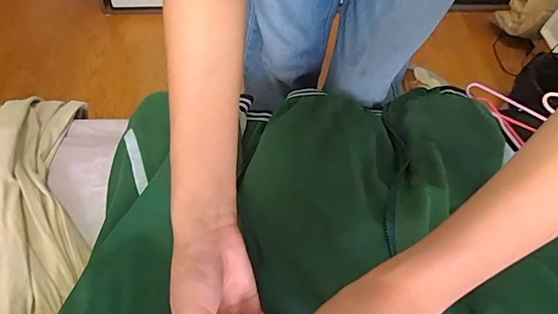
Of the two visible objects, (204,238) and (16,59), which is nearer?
(204,238)

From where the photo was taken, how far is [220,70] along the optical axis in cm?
31.8

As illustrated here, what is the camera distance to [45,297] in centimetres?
40.0

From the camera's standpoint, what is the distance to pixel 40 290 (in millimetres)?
399

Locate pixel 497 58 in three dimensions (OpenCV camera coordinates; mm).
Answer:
(754, -340, 1494)

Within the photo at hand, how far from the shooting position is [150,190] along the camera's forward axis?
1.557ft

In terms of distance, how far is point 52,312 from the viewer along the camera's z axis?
401 mm

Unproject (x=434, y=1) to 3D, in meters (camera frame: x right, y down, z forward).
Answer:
(0.200, -0.202, 0.554)

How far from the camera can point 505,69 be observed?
145.9cm

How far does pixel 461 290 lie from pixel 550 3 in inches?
55.00

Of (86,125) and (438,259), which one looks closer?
(438,259)

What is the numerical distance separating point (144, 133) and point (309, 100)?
0.812 feet

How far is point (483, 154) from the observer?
0.543 metres

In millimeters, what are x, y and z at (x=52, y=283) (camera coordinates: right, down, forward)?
(-250, 139, 410)

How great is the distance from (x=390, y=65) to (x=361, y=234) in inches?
11.42

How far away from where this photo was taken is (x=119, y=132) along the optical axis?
23.09 inches

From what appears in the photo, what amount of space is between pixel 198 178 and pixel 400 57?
430mm

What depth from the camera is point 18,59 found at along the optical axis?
127.4 cm

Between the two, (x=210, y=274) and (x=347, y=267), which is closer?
(x=210, y=274)

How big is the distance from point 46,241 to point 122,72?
946 millimetres

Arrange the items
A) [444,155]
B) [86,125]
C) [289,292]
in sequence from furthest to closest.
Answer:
[86,125], [444,155], [289,292]

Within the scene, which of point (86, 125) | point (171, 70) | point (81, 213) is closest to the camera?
point (171, 70)

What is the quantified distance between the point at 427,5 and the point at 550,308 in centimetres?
38.2
